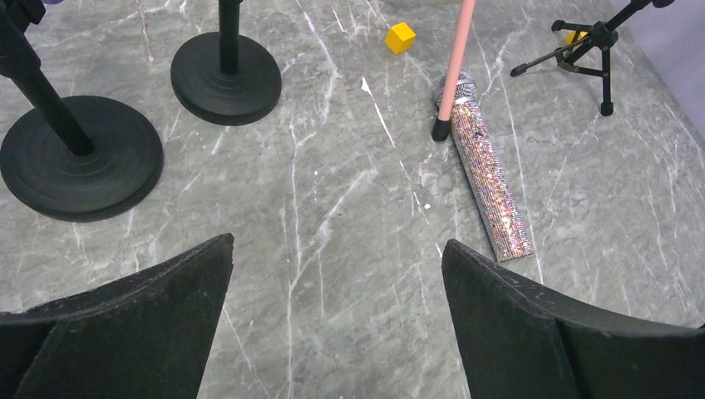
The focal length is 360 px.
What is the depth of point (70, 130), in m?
0.266
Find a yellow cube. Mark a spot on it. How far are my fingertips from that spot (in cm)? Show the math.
Where the fingertips would meet: at (336, 244), depth ≈ 14.9 cm
Yellow cube: at (400, 36), depth ≈ 44.8 cm
Forward = object depth - fingertip depth = 44.8 - 14.9 = 29.9 cm
Right of the fingertips ≈ 6.7 cm
Down from the fingertips ≈ -22.4 cm
Distance = sqrt(forward^2 + right^2 + down^2) = sqrt(29.9^2 + 6.7^2 + (-22.4)^2) = 38.0 cm
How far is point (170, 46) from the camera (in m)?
0.374
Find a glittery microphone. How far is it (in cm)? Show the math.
Location: (510, 241)
Opposite edges: (466, 173), (499, 162)
Span in the image = sqrt((499 - 466)^2 + (173 - 162)^2) = 35 px
True span ≈ 3.7 cm
Depth = focal length * true span / span in the image = 360 * 3.7 / 35 = 38.1 cm
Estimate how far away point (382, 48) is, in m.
0.466
